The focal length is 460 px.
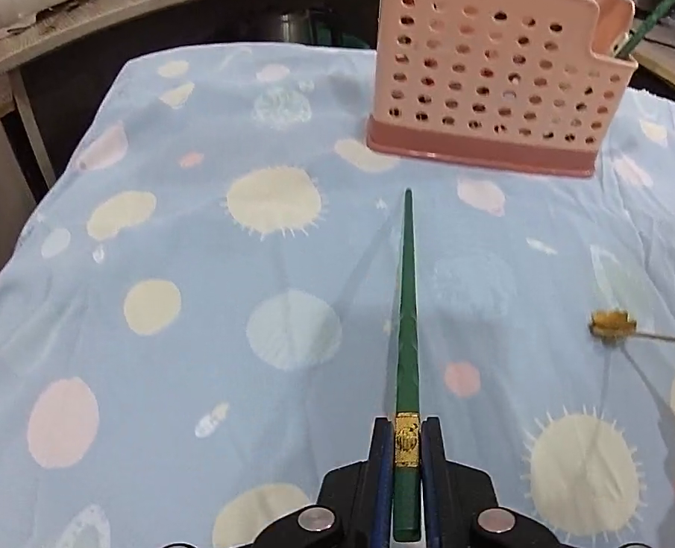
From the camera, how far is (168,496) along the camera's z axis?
0.171 metres

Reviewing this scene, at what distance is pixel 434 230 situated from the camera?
28.0 centimetres

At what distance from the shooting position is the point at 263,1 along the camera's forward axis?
0.796 metres

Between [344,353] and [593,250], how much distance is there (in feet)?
0.592

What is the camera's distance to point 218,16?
2.593ft

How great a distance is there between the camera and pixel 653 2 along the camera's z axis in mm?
711

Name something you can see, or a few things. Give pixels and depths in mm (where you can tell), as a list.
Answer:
- planet-print blue tablecloth (168, 364): 215 mm
- long green chopstick (406, 305)
- perforated pink plastic utensil basket (496, 74): 275 mm

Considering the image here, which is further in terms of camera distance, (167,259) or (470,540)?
(167,259)

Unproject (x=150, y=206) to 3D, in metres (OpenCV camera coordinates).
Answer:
(-0.128, -0.047, 0.293)

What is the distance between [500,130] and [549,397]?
199mm

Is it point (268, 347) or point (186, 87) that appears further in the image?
point (186, 87)

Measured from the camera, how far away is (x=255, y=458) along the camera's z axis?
0.186m

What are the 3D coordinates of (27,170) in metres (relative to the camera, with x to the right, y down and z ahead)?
(-0.478, -0.165, 0.573)

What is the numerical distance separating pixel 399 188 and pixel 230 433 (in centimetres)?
19.3

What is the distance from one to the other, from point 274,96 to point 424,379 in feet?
0.918

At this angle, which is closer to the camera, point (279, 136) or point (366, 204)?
point (366, 204)

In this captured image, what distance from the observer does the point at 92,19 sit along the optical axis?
0.454 m

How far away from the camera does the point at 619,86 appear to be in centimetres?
26.7
